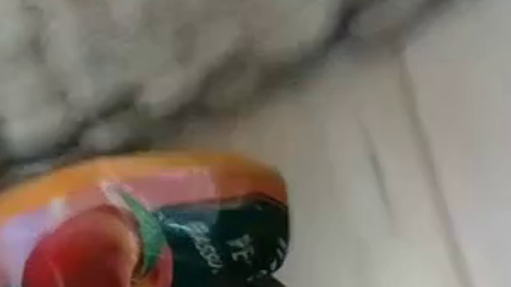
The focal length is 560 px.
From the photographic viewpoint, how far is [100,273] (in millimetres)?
97

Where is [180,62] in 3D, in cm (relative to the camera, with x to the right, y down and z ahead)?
(-1.1, -1.2, 8.3)

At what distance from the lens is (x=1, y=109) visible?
0.270ft

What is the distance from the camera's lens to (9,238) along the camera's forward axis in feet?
0.30

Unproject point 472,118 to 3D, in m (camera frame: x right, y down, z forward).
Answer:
(0.035, -0.004, 0.096)

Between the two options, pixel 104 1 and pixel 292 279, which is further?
pixel 292 279

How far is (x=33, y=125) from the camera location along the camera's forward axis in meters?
0.08

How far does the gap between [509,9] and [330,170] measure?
35 mm

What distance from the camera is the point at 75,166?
0.09m

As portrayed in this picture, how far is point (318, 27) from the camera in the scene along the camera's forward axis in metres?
0.08

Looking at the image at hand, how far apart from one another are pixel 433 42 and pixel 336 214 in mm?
33

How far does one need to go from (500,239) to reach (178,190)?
0.06 m

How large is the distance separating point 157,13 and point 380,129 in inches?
1.60

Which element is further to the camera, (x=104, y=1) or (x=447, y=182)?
(x=447, y=182)

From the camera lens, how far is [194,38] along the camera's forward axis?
8.2 centimetres

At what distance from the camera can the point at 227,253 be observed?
9.8 centimetres

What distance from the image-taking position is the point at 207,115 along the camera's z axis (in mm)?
87

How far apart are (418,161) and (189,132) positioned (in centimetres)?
4.0

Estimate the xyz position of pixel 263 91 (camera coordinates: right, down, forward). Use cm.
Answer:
(0.1, -0.8, 8.6)
